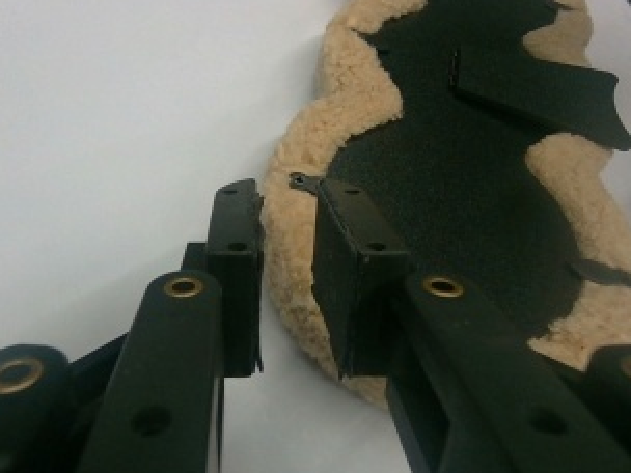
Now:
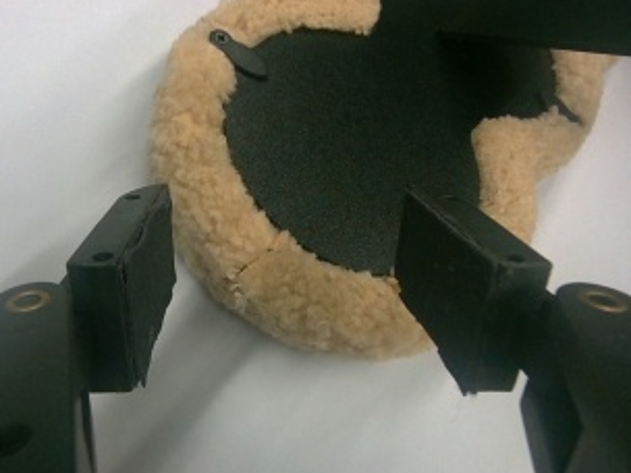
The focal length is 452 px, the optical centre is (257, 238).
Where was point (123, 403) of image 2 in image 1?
[278, 441]
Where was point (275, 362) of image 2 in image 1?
hidden
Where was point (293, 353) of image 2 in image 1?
hidden
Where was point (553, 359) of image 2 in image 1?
on the gripper
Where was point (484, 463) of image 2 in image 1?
out of view
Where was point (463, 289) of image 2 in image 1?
on the gripper
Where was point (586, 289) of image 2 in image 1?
on the gripper
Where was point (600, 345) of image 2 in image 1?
on the gripper
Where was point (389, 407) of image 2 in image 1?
out of view
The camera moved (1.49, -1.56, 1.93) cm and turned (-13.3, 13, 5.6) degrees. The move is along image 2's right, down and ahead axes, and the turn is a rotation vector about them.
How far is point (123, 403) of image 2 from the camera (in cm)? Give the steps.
Same point in image 1: (278, 441)
Lens distortion: small
Corrected for the turn = (278, 441) rotated by (13.3, -13, -5.6) degrees = (190, 328)
Disparity in y = 328 − 403 = -75 px
Pixels from centre = 328 − 238 = 90 px
Depth = (focal length × move down − pixels from centre × move ahead) / disparity = (452 × (-1.56) − 90 × 1.93) / (-75) = (-705.12 − 173.7) / (-75) = -878.82 / (-75) = 11.7 cm
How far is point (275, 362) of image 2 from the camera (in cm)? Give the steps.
Same point in image 1: hidden, so can't triangulate
Estimated depth ≈ 13.5 cm
